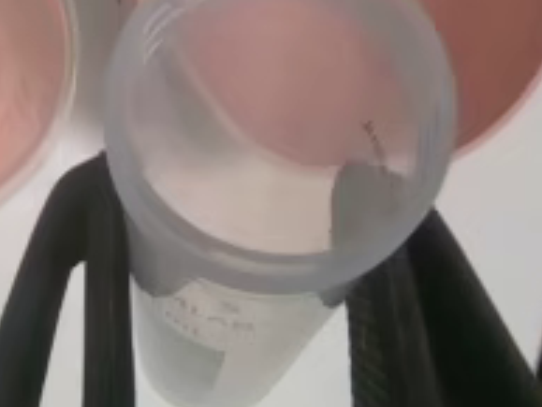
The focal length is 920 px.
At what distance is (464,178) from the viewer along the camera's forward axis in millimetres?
375

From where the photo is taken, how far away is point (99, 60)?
30.3 centimetres

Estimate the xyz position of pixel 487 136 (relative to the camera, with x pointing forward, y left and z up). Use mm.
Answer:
(288, -64, 20)

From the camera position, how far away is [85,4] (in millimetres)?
300

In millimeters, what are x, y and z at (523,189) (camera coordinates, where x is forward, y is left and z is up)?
(388, -102, 5)

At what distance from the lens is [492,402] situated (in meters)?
0.088

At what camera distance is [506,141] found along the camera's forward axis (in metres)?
0.384

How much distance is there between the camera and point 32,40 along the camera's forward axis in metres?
0.292

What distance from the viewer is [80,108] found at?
11.89 inches

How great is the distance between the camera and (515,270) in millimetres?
389

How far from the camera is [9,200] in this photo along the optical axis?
292 mm
